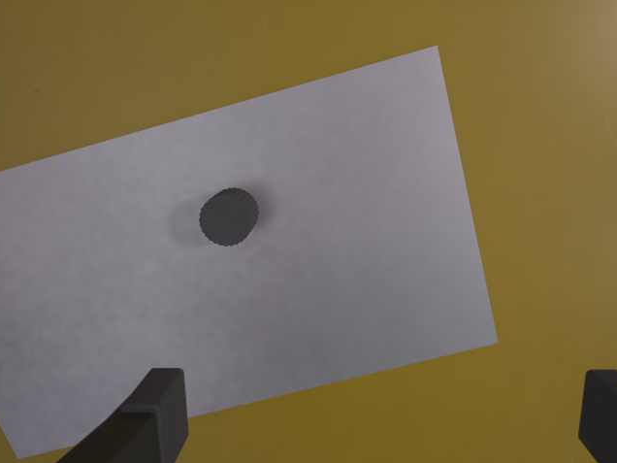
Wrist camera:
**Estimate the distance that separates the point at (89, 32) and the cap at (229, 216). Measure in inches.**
I'd say 6.0 in.

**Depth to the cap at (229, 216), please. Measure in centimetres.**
About 31.6 cm from the camera.

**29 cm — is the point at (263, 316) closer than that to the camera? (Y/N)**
N

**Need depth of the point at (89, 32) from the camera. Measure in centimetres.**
32.2 cm.

